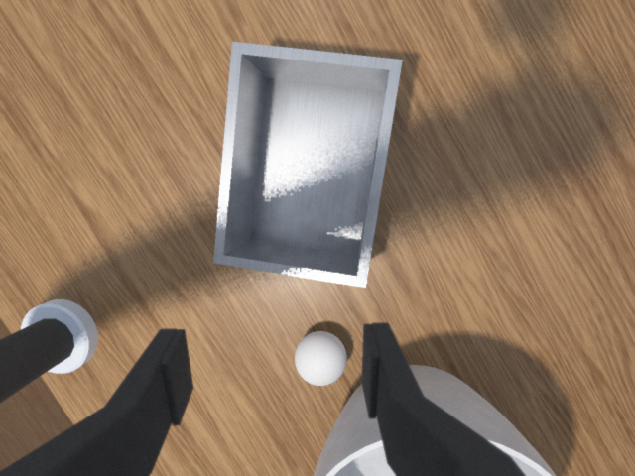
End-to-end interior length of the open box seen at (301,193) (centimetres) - 17 centimeters
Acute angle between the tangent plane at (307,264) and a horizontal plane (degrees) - 89°
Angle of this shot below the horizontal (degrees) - 78°
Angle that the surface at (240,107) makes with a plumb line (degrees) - 2°
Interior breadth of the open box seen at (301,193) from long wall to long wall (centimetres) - 12 centimeters
